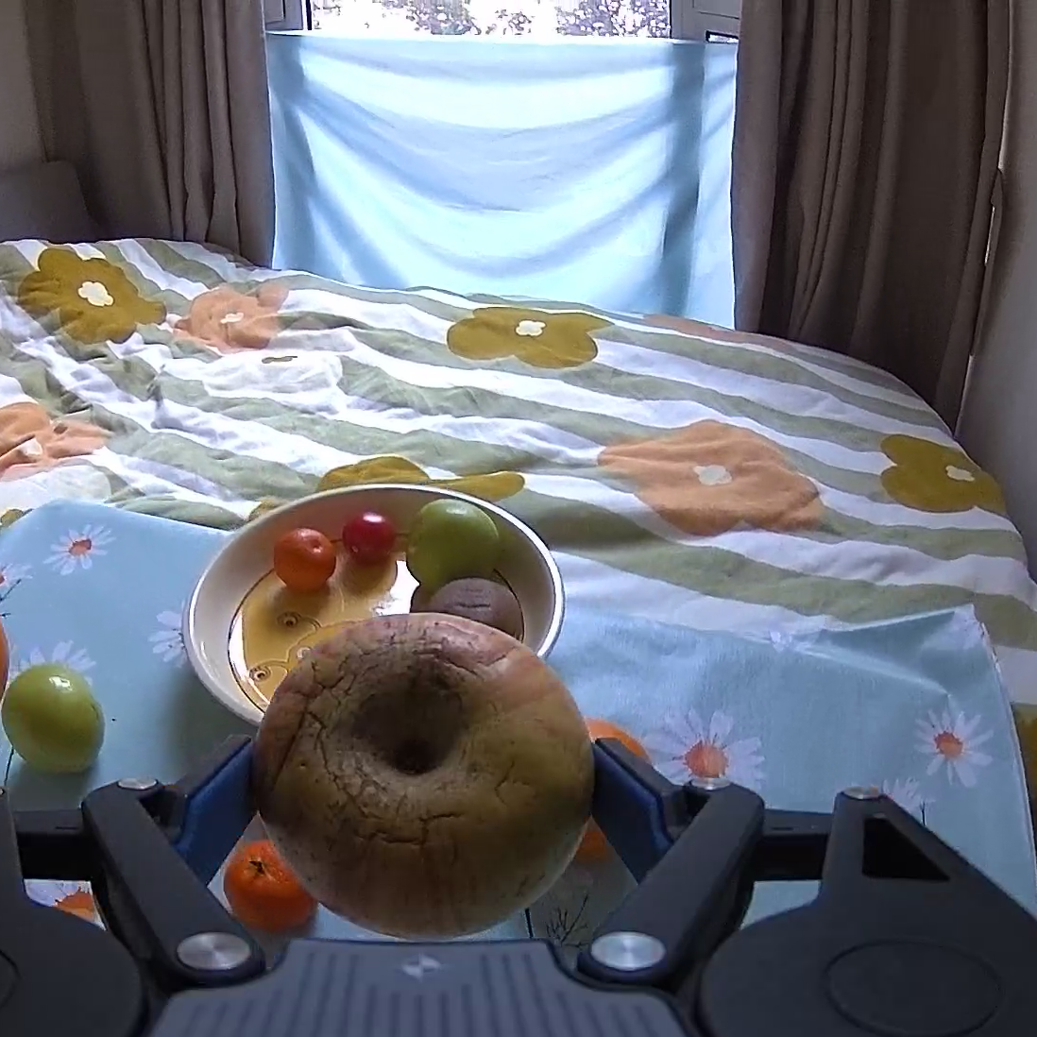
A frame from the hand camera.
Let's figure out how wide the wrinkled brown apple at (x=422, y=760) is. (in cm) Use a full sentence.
The wrinkled brown apple at (x=422, y=760) is roughly 5.9 cm across.
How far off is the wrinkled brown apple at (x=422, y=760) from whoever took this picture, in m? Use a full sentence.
The z-distance from the camera to the wrinkled brown apple at (x=422, y=760) is 0.119 m.
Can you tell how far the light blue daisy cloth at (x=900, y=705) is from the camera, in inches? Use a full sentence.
The depth of the light blue daisy cloth at (x=900, y=705) is 12.7 in.
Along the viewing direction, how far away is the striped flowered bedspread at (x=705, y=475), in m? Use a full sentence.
The striped flowered bedspread at (x=705, y=475) appears at a camera distance of 0.815 m.
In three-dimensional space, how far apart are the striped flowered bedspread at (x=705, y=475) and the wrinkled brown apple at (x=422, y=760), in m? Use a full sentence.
distance from the striped flowered bedspread at (x=705, y=475) to the wrinkled brown apple at (x=422, y=760) is roughly 0.799 m
